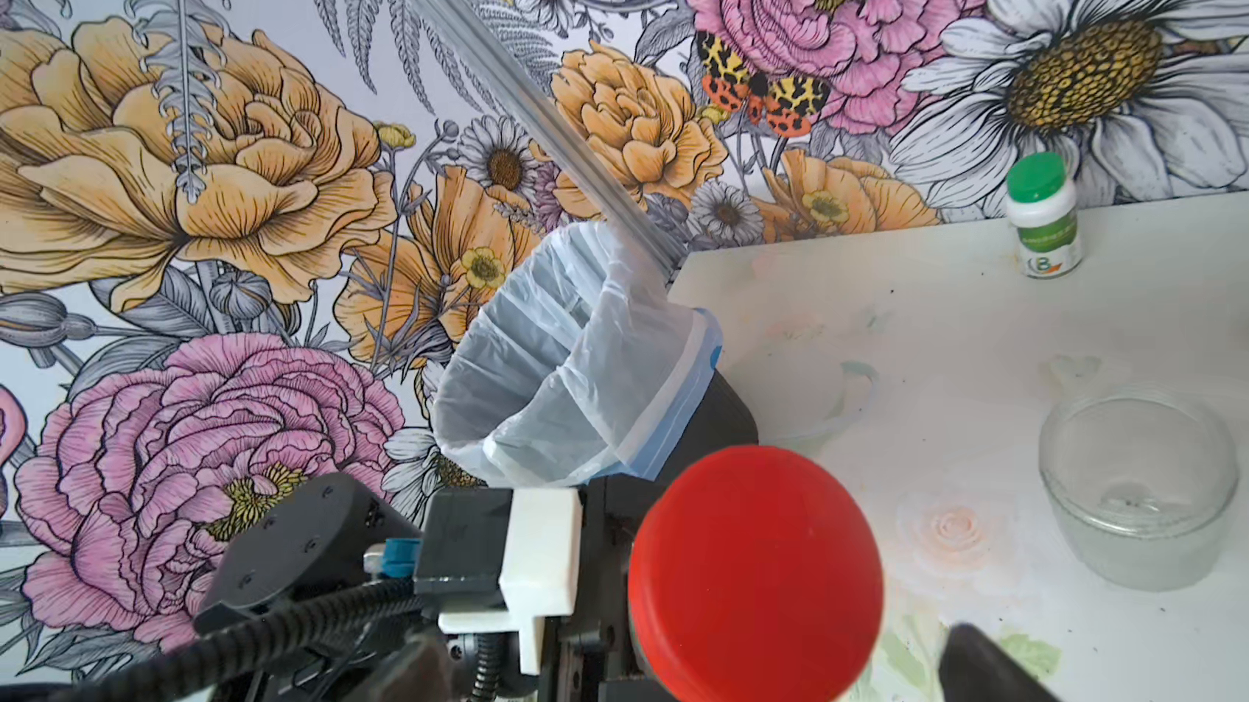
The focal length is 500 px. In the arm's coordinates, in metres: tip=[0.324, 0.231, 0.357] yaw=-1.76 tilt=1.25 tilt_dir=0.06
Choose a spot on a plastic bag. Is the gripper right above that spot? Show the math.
Plastic bag: pixel (582, 364)
Where the gripper would land: (767, 673)
Offset right in the picture ≈ -0.161 m
Offset up in the picture ≈ 0.204 m
Picture right, in the arm's axes = (cos(yaw), sin(yaw)) = (cos(-1.76), sin(-1.76)) = (-0.188, -0.982)
Picture up, in the arm's axes = (-sin(yaw), cos(yaw)) = (0.982, -0.188)
Move = offset right × picture right + offset up × picture up = -0.161 × (-0.188, -0.982) + 0.204 × (0.982, -0.188) = (0.231, 0.120) m
Target = tip + move = (0.324, 0.231) + (0.231, 0.120) = (0.555, 0.351) m
Distance to move = √(0.231² + 0.120²) = 0.260 m
Lined up (within 0.02 m)? 0.260 ≥ 0.02, so no
